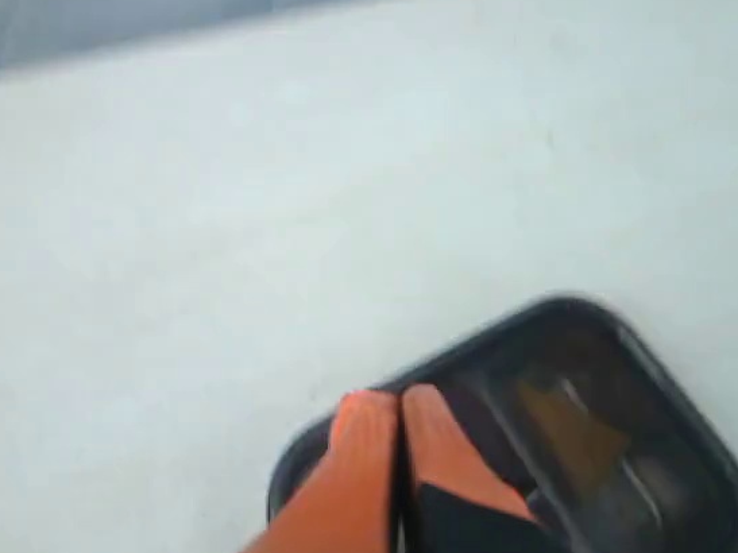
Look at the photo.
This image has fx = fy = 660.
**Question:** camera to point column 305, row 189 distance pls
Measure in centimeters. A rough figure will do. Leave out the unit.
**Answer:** 46

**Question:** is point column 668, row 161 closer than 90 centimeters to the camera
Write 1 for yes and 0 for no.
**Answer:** 1

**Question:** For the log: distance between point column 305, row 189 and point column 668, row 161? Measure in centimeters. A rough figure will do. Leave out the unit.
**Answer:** 31

